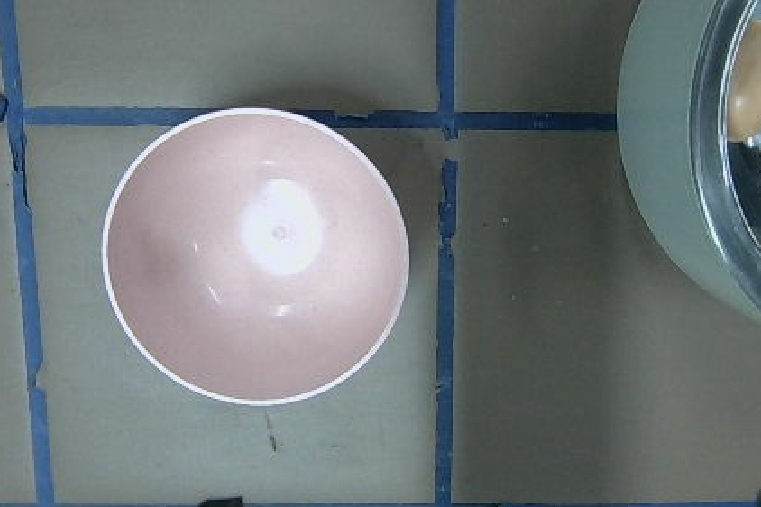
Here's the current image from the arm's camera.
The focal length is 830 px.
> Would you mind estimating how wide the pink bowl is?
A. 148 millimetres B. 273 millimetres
A
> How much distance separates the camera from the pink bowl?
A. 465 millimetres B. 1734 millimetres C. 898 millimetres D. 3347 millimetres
A
